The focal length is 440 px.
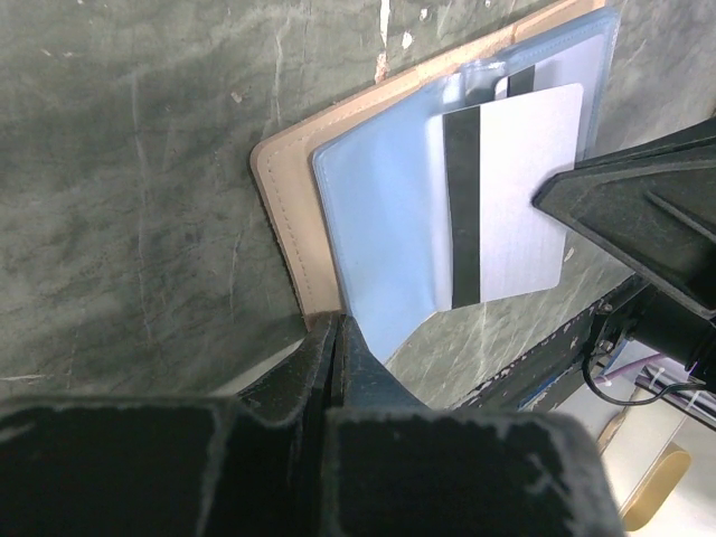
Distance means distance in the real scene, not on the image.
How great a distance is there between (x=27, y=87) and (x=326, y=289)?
88mm

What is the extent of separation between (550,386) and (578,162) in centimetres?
26.3

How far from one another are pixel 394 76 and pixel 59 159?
0.286 feet

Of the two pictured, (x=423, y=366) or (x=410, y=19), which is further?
(x=423, y=366)

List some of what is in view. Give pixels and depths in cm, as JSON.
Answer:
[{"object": "blue pockets", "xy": [380, 224], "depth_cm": 13.9}, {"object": "credit card", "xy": [515, 190], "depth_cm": 15.8}, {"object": "card holder", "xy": [285, 206], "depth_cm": 11.7}]

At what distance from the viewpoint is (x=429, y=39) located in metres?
0.128

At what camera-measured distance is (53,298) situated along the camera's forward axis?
94 millimetres

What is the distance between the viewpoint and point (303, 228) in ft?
0.406

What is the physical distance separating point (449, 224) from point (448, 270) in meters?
0.020

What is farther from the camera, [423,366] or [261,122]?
[423,366]

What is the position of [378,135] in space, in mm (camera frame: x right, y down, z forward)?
(6, -38, 124)

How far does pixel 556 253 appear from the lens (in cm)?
18.0

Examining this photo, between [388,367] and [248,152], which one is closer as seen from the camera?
[248,152]

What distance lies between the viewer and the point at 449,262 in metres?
0.166

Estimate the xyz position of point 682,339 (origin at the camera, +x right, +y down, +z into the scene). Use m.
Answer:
(0.297, 0.062, 0.395)

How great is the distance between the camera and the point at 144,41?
3.31 inches

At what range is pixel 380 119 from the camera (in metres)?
0.123

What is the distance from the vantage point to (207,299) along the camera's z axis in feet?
0.391
